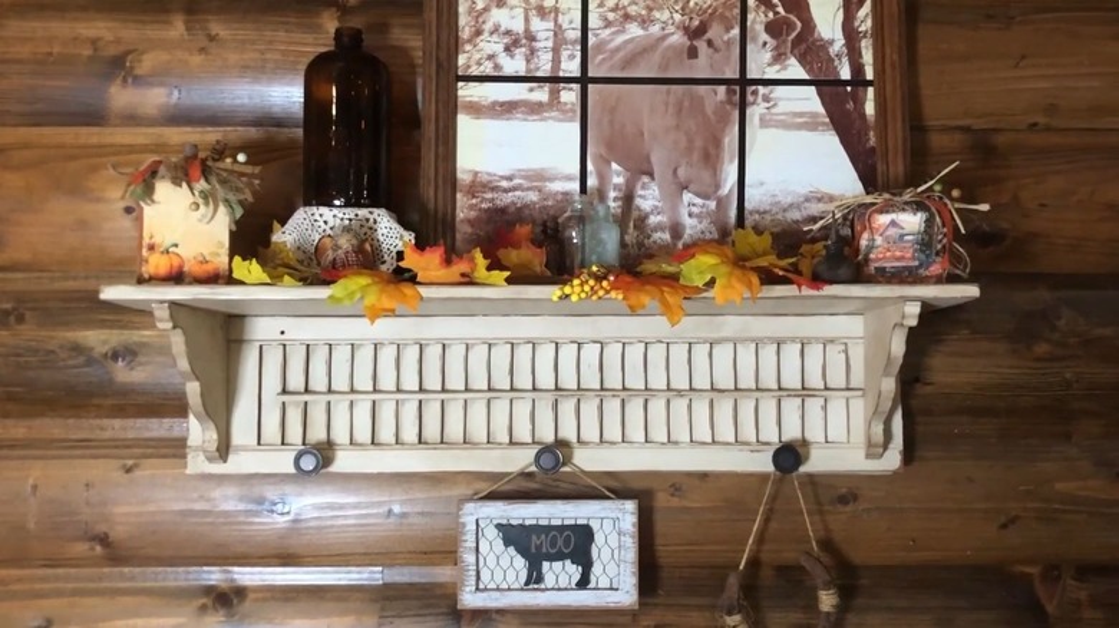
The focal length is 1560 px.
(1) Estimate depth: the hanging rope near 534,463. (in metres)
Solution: ~1.791 metres
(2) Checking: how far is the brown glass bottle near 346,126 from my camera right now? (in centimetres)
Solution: ~177.0 centimetres
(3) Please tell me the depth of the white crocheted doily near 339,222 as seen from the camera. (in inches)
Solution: ~66.9 inches
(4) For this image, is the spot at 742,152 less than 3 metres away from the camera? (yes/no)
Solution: yes
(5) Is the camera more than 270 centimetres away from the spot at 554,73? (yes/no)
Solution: no
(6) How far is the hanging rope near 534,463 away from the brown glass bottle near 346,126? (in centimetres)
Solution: ~44.1 centimetres
